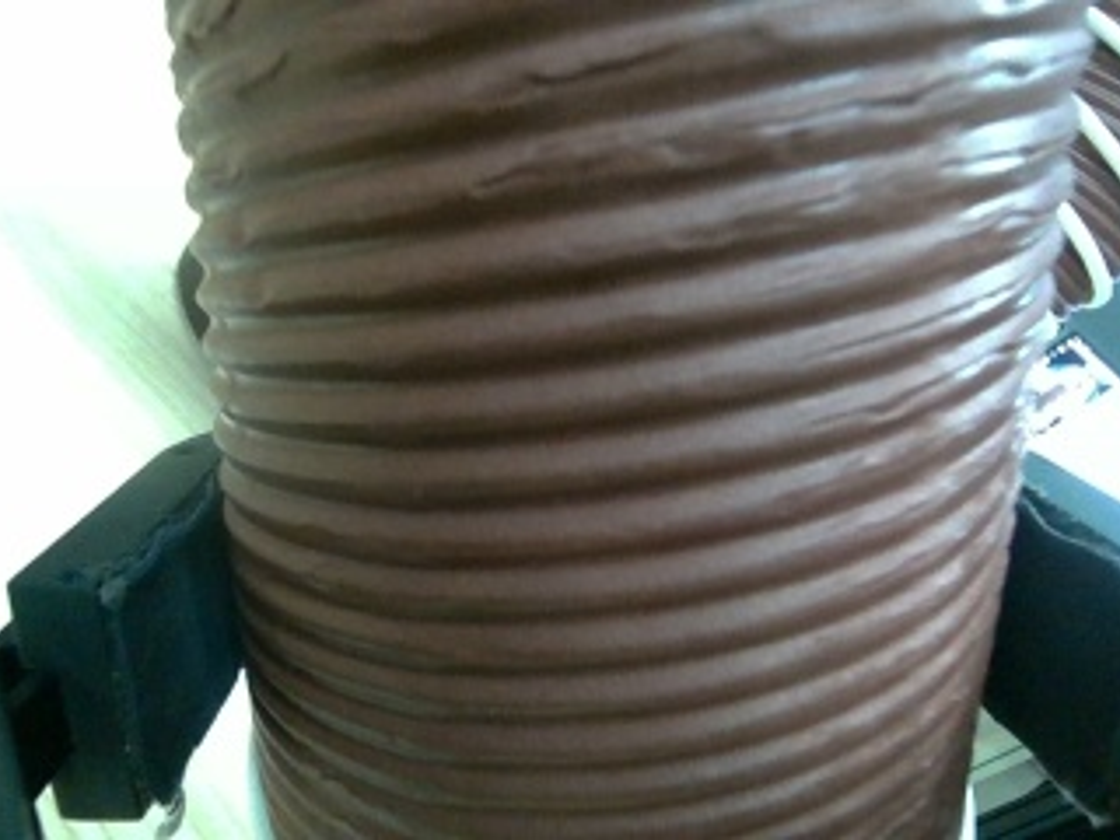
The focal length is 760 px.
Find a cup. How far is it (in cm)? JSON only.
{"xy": [624, 456], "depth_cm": 4.8}
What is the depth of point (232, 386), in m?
0.062
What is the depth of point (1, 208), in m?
0.197
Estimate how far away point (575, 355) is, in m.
0.046
